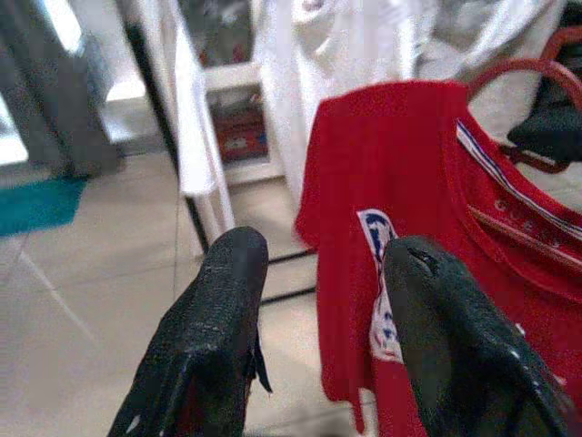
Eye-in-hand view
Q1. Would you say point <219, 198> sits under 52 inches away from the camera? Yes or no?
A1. yes

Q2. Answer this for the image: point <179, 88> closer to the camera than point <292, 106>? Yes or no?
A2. yes

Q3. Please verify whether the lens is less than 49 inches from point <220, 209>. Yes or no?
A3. yes

